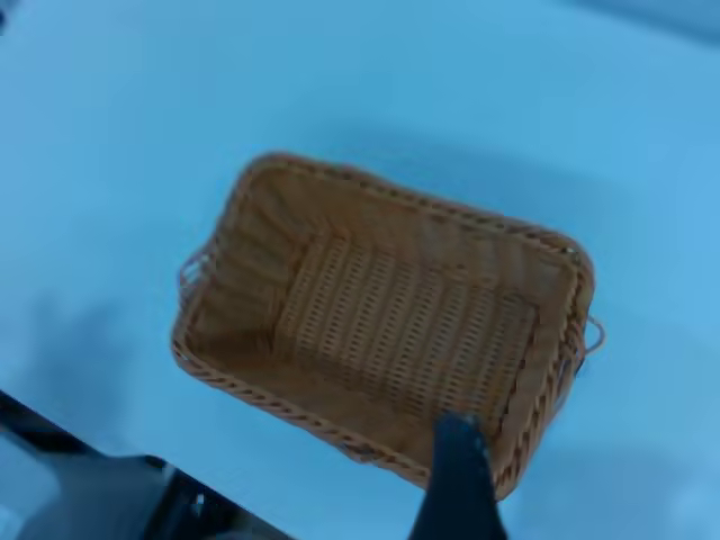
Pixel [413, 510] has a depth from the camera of 58.9 centimetres.
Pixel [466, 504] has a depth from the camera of 9.4 centimetres.
